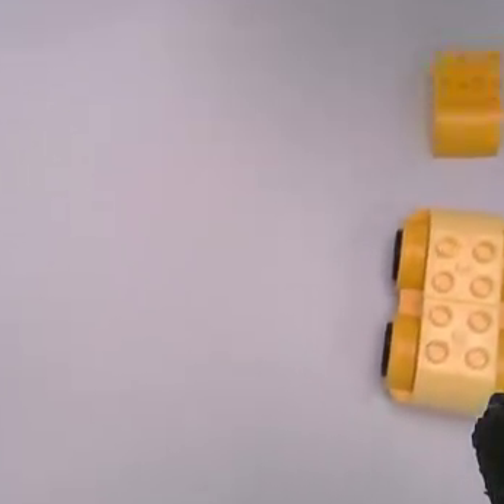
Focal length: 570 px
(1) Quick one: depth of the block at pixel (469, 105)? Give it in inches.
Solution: ~12 inches.
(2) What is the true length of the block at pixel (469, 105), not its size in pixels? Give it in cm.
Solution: ~6 centimeters.
